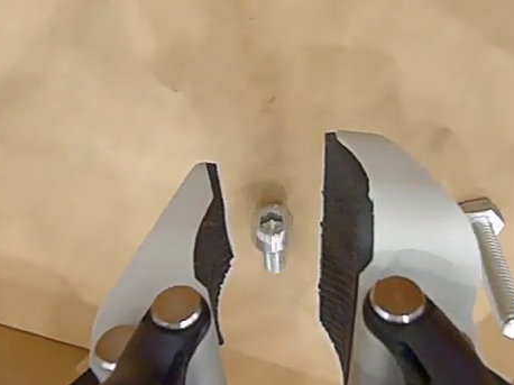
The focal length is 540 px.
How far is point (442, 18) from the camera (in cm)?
12.2
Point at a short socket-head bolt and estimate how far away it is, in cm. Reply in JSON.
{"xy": [273, 236], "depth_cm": 15.2}
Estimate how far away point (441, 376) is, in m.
0.076
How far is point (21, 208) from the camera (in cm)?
15.3
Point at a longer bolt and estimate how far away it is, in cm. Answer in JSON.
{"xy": [498, 265], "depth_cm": 14.2}
